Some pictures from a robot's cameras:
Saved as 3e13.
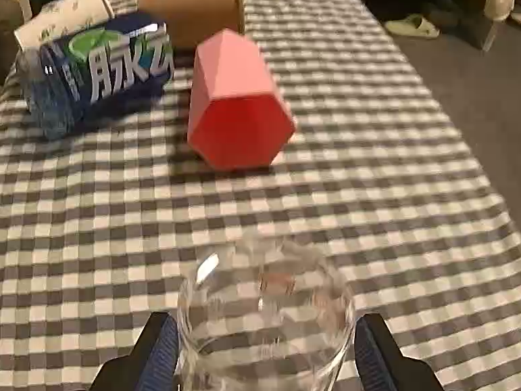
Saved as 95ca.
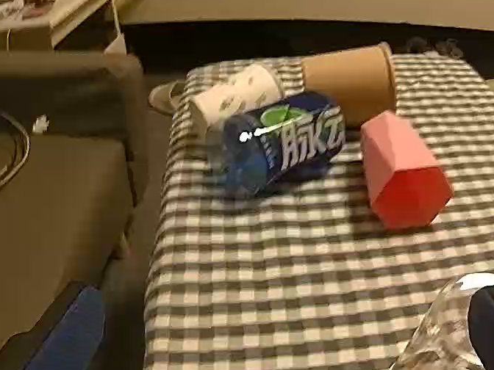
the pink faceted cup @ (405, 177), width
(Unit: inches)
2.3 in
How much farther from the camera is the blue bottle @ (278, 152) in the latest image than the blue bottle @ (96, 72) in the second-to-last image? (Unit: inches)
4.3 in
